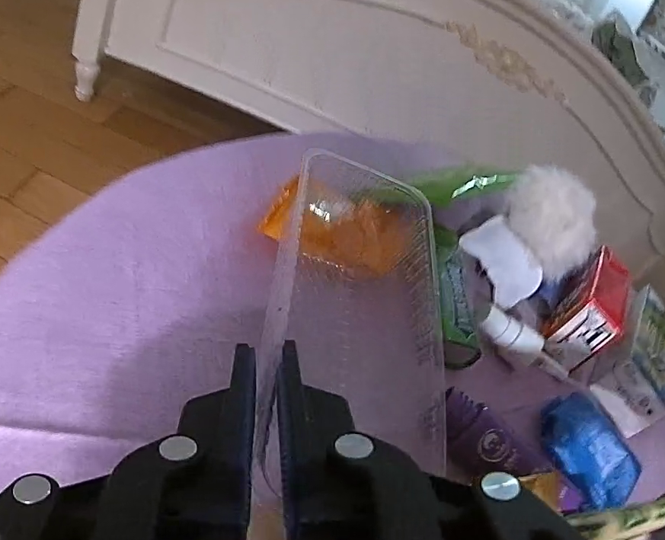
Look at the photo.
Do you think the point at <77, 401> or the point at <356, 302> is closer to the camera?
the point at <77, 401>
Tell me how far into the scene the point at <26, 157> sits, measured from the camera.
0.872 m
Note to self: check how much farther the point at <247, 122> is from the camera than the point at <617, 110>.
0.411 m
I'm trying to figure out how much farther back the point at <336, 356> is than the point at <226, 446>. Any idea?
0.098 m
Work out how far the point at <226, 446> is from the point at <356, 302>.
0.121 m
